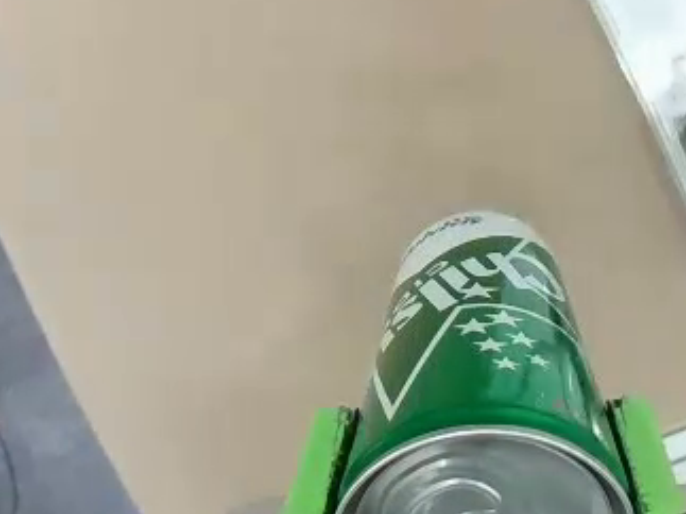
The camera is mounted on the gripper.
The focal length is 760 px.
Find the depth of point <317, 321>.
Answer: That's 53.9 centimetres.
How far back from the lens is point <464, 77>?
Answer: That's 47.5 centimetres.
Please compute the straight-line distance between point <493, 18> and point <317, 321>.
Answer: roughly 24.0 centimetres
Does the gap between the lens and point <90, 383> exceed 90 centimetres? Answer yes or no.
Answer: No.
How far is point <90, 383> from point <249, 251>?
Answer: I'd say 19.3 centimetres.
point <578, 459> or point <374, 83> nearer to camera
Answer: The nearer one is point <578, 459>.
